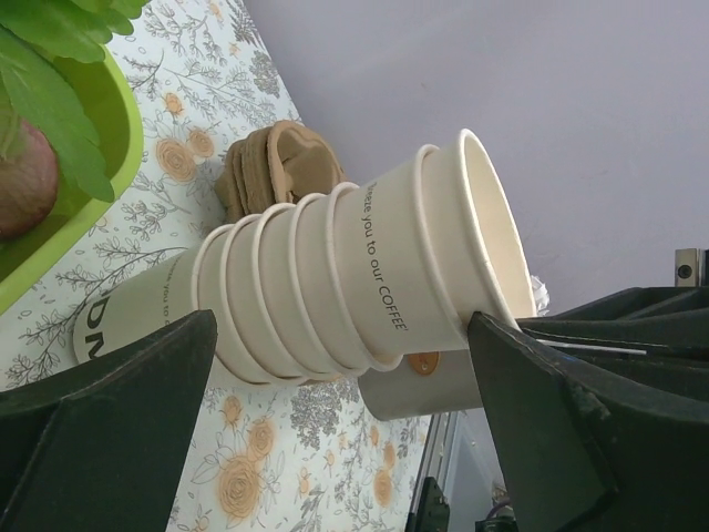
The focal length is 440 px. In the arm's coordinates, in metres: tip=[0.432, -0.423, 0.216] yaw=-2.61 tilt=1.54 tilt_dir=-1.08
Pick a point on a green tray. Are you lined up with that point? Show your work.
Green tray: pixel (100, 83)
Going straight down, the gripper lands at: (51, 416)
Gap right in the picture ≈ -0.076 m, after correcting for the viewing angle (in raw pixels, the point is right of the landing spot)
Gap up in the picture ≈ 0.145 m
Picture right, in the arm's axes = (cos(yaw), sin(yaw)) = (cos(-2.61), sin(-2.61)) = (-0.862, -0.507)
Picture up, in the arm's axes = (-sin(yaw), cos(yaw)) = (0.507, -0.862)
Move = gap right × picture right + gap up × picture up = -0.076 × (-0.862, -0.507) + 0.145 × (0.507, -0.862) = (0.139, -0.086) m
Goal = tip + move = (0.432, -0.423) + (0.139, -0.086) = (0.571, -0.509) m
Distance to move = √(0.139² + (-0.086)²) = 0.163 m
Lined up (within 0.02 m)? 0.163 ≥ 0.02, so no
